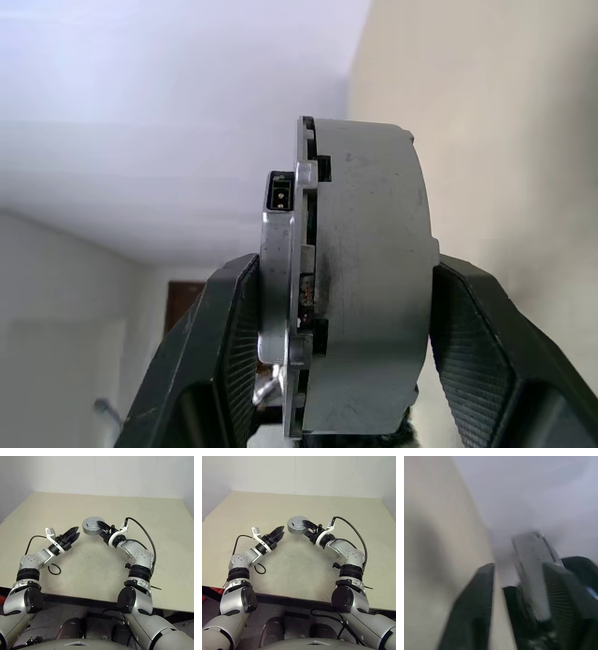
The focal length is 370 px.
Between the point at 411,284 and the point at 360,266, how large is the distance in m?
0.01

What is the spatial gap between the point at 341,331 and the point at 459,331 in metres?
0.02

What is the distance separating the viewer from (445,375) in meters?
0.08

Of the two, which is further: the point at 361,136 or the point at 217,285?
the point at 361,136

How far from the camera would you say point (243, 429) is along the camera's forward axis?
0.07 meters

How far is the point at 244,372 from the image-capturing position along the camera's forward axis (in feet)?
0.23

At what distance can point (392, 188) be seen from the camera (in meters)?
0.09

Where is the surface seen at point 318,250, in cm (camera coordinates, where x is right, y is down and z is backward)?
(0.5, 0.6, -8.2)

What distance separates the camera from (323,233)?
0.08 metres

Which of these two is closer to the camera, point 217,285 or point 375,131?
point 217,285

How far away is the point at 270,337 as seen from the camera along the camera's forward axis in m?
0.09

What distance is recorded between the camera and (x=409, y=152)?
0.09 meters

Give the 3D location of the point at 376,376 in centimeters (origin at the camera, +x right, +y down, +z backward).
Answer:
(1.9, 3.5, -8.4)

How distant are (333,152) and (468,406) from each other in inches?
2.47

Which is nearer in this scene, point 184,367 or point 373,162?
point 184,367

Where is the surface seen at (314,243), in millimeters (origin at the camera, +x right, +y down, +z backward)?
(4, 5, -85)

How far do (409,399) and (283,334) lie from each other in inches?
1.35

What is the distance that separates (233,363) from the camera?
65mm

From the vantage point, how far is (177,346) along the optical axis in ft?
0.21

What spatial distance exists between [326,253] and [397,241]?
1.6 cm
